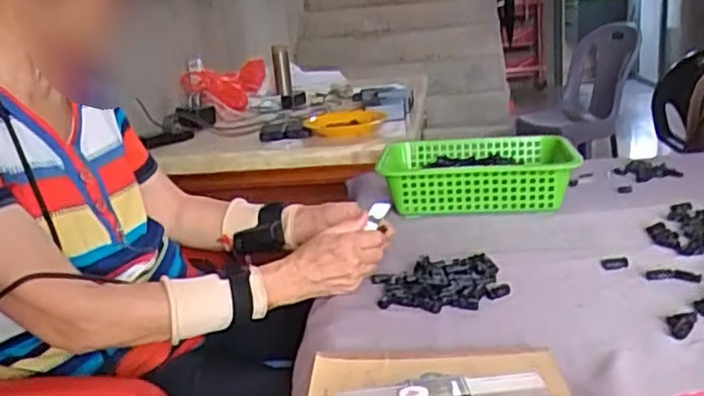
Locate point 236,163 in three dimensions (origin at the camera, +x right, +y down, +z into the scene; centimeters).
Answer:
(-31.6, -9.5, 184.2)

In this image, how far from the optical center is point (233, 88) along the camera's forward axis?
8.795 feet

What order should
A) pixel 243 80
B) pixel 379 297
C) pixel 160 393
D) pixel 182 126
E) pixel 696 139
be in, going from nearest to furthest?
pixel 160 393
pixel 379 297
pixel 696 139
pixel 182 126
pixel 243 80

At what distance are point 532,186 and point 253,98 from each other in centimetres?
193.3

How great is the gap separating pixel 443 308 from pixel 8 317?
0.450 metres

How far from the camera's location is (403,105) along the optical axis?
7.057 ft

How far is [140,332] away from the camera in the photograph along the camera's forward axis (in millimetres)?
682

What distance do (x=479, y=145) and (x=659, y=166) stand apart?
318 millimetres

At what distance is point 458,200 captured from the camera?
1.006 m

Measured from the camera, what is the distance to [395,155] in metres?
1.192

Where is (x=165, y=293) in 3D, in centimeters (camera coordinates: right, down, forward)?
(-19.6, 10.0, 70.6)

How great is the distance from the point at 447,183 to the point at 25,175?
56.0cm

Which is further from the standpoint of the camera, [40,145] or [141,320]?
[40,145]

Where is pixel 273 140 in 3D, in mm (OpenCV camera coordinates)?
(-234, -170, 1992)

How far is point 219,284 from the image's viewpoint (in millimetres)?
731

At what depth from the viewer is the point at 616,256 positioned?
80.1 centimetres

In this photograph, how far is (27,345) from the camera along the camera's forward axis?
2.300ft

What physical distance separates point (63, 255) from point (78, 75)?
0.196 m

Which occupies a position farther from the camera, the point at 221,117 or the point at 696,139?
the point at 221,117

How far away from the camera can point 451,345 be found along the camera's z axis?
65.5 centimetres

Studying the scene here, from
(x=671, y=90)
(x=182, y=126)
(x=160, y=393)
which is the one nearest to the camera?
(x=160, y=393)

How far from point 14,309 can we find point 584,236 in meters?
0.671

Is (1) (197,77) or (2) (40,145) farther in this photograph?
(1) (197,77)
